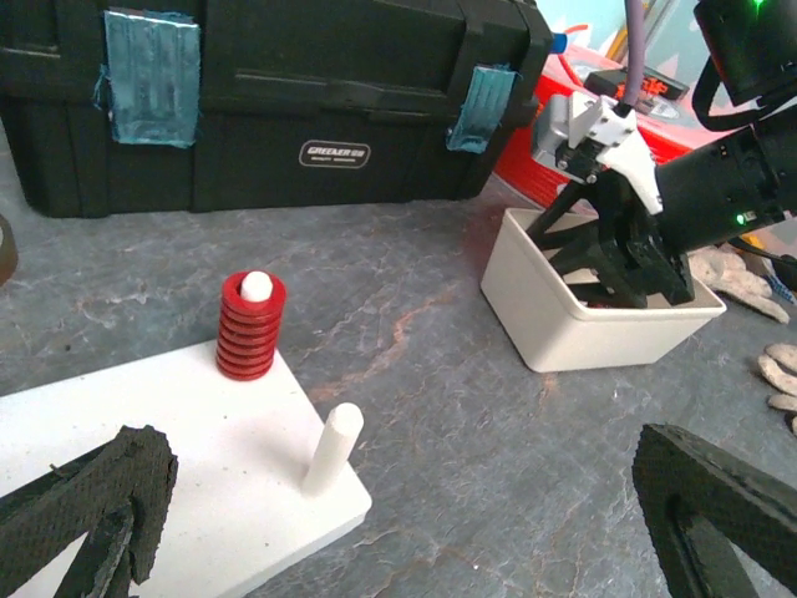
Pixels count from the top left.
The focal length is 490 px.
Under 25 cm from my fingertips to the large red spring near column 250, row 324?
=> yes
How far into the scene is the bare white peg near column 344, row 422, counting from the camera (cm)? Tell me briefly.
=> About 18.9 cm from the camera.
Sideways and up-down adjustment to point the claw at the white base plate near column 242, row 522 (cm)? Answer in a sentence.
=> The move is 7.2 cm to the left and 10.3 cm down.
